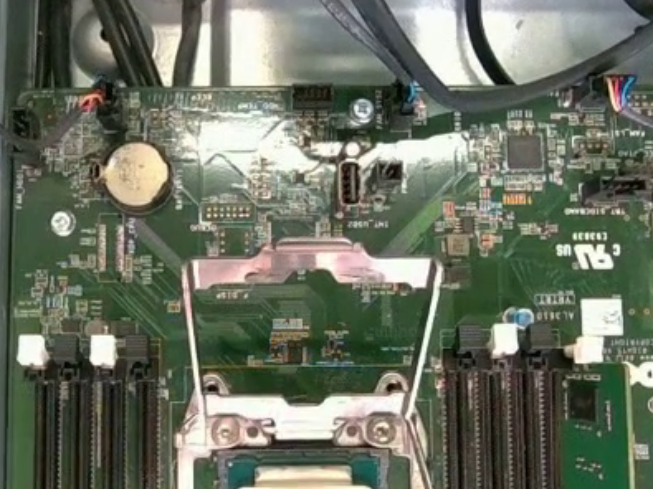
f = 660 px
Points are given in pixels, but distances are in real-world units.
Measured point to point, point (645, 179) and point (448, 108) are 6 cm apart.
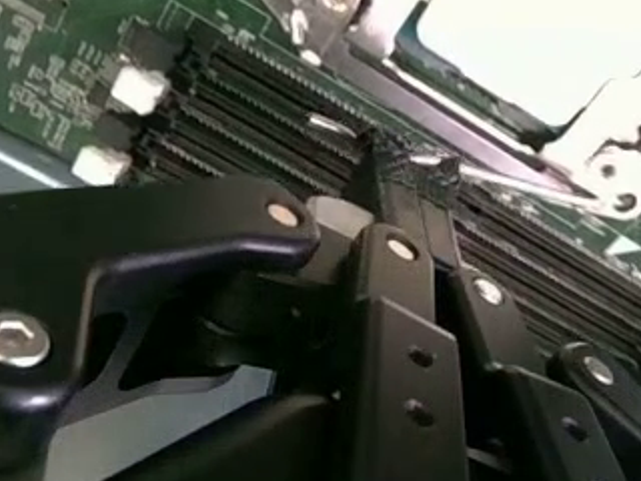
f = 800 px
Measured point to point, point (597, 143) and point (171, 193) are 10 cm apart.
